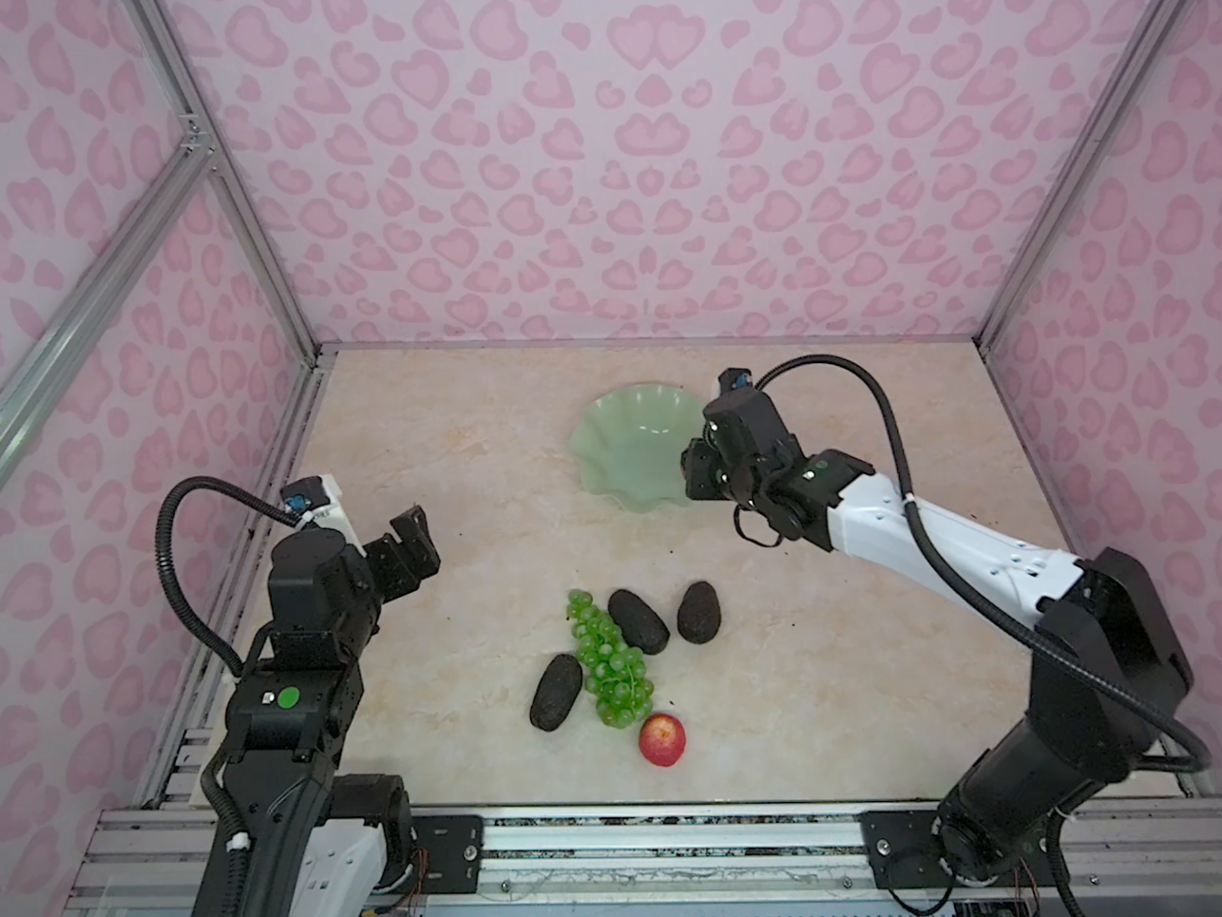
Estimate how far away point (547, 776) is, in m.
0.805
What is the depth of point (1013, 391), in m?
1.212
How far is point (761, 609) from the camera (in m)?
0.931
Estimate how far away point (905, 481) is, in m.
0.582
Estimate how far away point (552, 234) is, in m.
1.101
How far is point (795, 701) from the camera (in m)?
0.855
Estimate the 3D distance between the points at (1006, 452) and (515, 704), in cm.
80.8
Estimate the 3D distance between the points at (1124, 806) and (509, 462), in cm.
85.6
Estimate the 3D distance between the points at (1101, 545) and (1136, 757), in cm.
66.6
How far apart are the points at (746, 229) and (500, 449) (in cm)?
51.0
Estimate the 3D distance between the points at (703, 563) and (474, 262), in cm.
58.9
